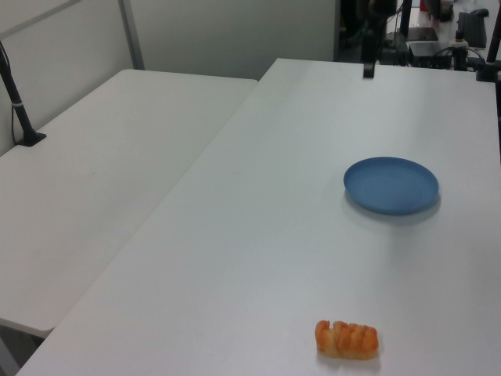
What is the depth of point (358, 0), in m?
0.906
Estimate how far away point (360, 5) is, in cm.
90.2
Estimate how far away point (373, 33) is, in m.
0.888
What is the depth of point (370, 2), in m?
0.884
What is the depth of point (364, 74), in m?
0.954
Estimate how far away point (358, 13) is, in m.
0.919
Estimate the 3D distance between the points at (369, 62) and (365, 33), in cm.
5.5
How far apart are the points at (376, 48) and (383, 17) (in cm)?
5.7
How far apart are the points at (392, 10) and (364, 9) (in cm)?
5.3
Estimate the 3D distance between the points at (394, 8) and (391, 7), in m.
0.009
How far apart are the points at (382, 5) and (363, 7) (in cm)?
3.5
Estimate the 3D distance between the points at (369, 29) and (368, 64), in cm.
6.7
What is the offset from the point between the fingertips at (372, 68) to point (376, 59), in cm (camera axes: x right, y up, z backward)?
1.8, 2.8, -2.9
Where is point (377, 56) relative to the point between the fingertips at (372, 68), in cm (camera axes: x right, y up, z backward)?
1.8, 3.3, -2.4
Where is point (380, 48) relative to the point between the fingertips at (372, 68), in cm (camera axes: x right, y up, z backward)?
2.1, 4.5, -1.2
